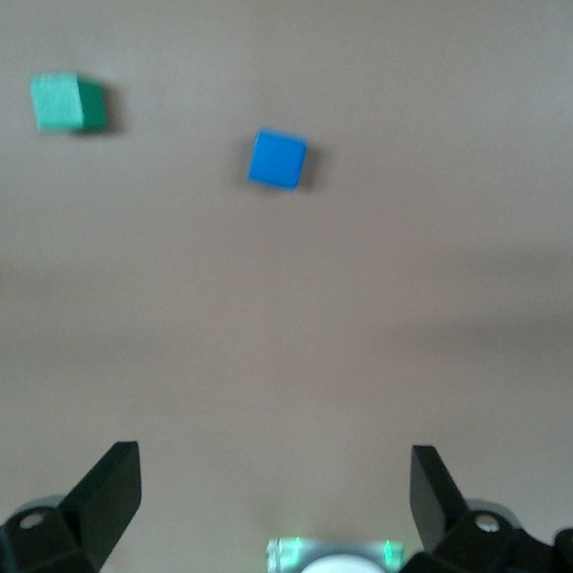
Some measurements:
How wide do my fingers need to spread to hold the blue block @ 279,152?
[1] 2.6 cm
[2] 4.7 cm
[2]
How much distance separates the camera from the blue block @ 279,152?
[1] 21.7 cm
[2] 5.3 cm
[3] 43.6 cm
[4] 10.8 cm
[3]
distance camera the green cube @ 67,102
[1] 169.3 cm
[2] 45.6 cm
[3] 70.6 cm
[4] 109.4 cm
[2]
